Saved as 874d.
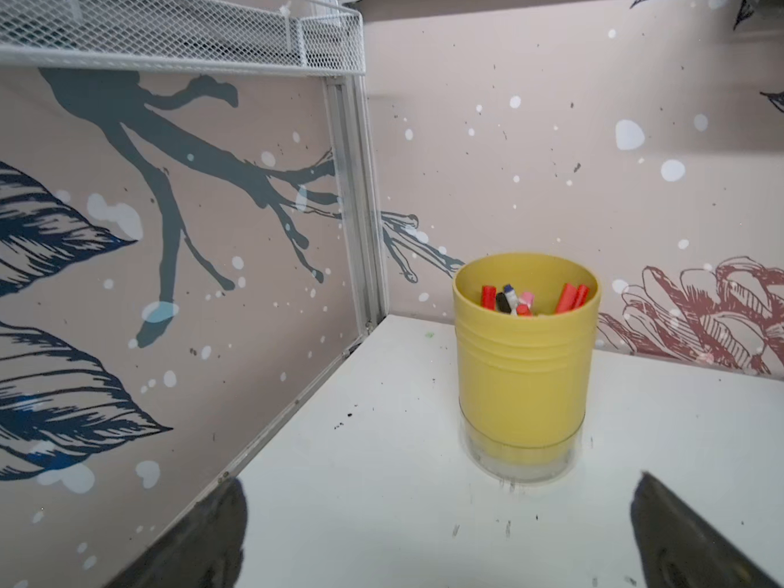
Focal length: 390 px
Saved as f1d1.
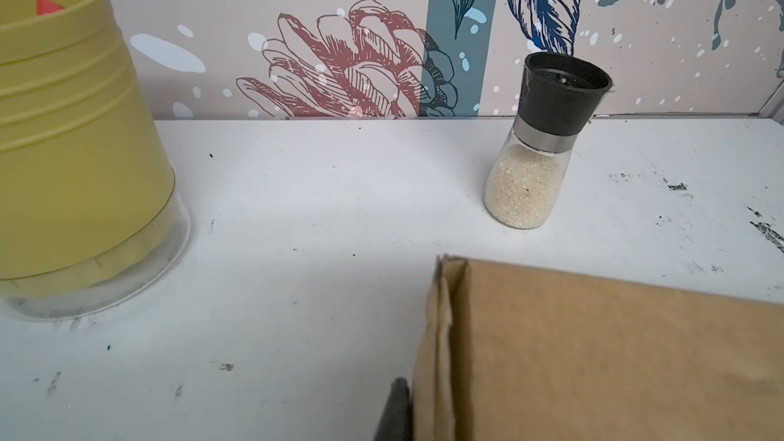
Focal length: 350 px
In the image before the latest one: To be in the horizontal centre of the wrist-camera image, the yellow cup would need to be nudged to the left.
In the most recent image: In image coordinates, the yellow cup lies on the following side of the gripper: left.
